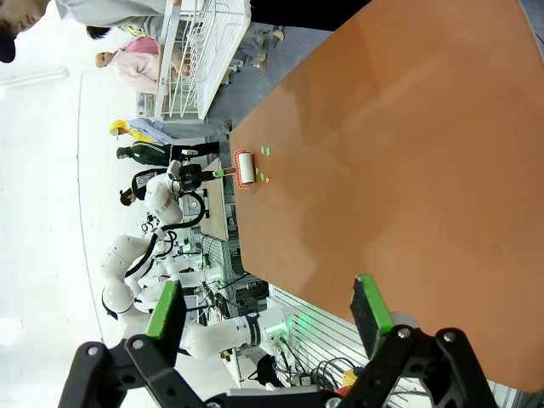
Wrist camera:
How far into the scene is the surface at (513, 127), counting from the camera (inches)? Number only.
10.5
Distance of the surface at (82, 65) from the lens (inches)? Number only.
136.0
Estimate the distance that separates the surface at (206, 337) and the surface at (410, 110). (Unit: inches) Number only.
39.0
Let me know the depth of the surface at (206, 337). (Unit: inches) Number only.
41.4
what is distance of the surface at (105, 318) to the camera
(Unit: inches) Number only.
135.4
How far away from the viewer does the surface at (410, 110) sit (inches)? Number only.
16.8
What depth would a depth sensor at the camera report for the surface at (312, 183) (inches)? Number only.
29.5
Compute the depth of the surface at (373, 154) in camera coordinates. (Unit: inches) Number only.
20.6
